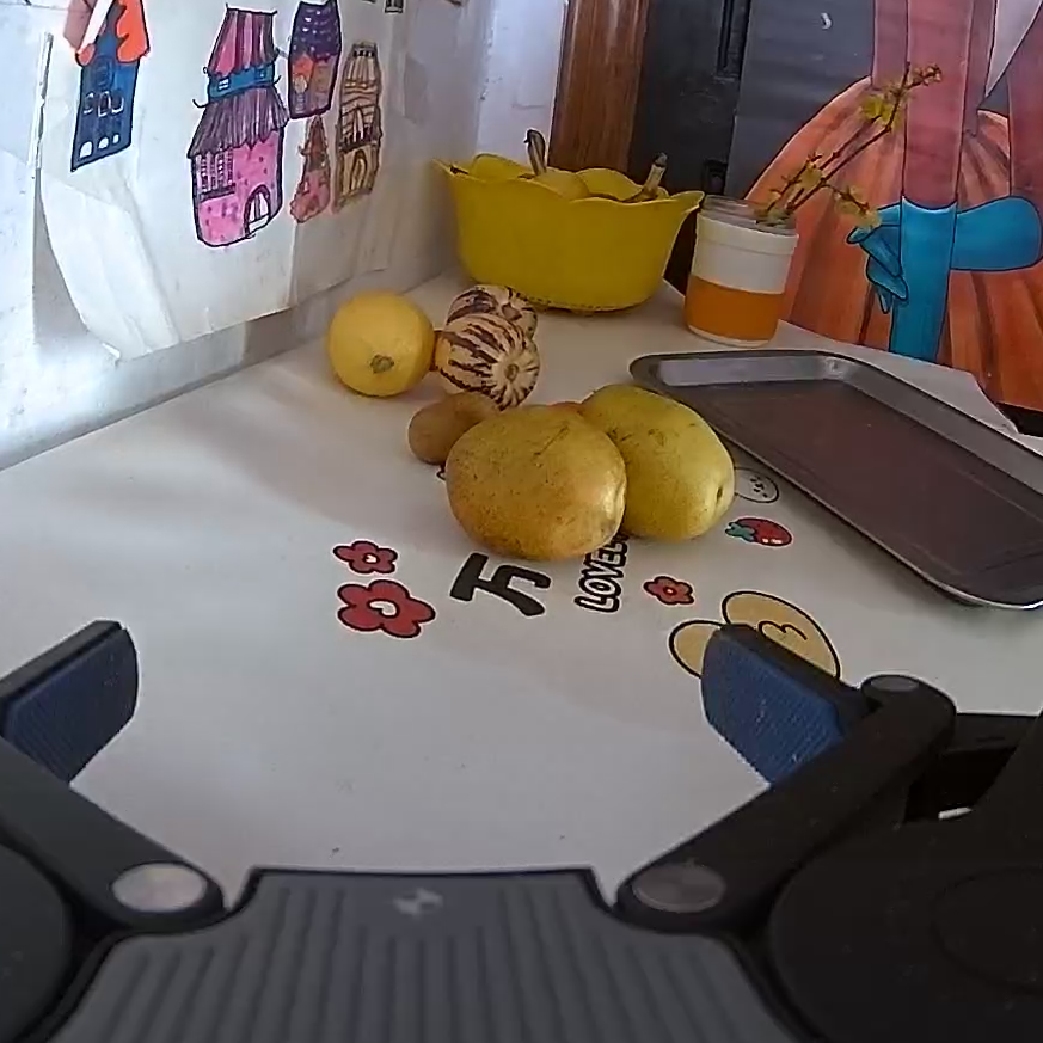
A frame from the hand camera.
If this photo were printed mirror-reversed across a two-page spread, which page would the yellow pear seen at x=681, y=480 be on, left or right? left
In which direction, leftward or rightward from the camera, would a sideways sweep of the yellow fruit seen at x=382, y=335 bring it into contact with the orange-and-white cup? rightward
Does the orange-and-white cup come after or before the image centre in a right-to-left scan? before
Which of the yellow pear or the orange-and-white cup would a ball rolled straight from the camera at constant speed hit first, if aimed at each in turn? the yellow pear
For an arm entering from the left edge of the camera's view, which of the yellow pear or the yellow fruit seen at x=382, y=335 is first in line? the yellow fruit
